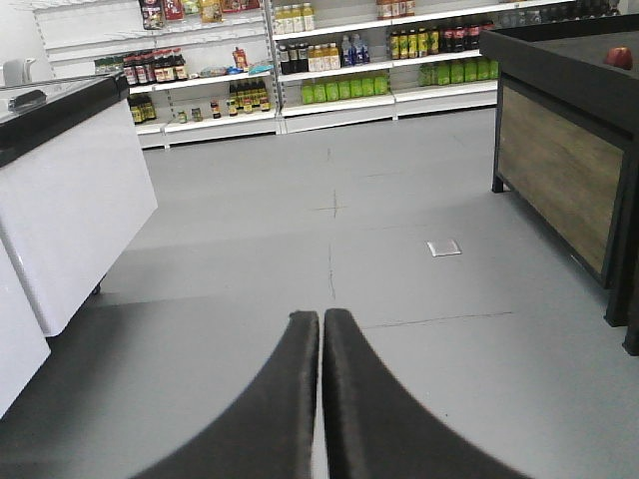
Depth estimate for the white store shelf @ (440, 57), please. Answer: 148.2 inches
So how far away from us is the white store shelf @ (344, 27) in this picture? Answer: 146.2 inches
